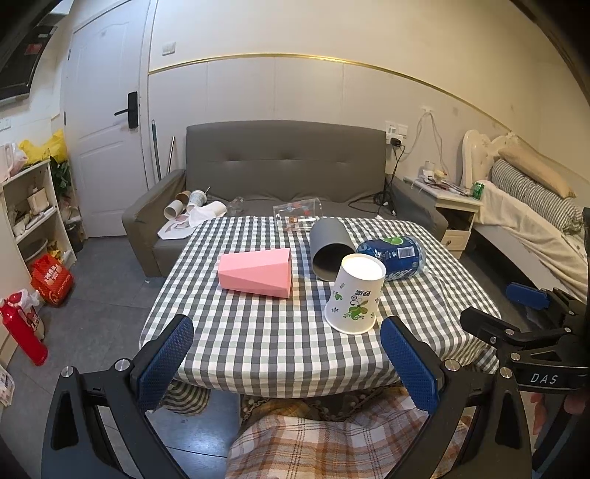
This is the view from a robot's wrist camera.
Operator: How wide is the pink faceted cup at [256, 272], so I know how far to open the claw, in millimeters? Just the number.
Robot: 58
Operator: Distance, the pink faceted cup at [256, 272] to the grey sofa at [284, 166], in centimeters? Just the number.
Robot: 99.8
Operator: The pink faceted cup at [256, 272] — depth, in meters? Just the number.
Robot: 0.289
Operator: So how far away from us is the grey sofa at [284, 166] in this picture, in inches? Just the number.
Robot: 45.7
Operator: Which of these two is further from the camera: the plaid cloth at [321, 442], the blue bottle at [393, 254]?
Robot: blue bottle
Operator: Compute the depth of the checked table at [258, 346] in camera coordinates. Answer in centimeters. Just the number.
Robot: 24.4
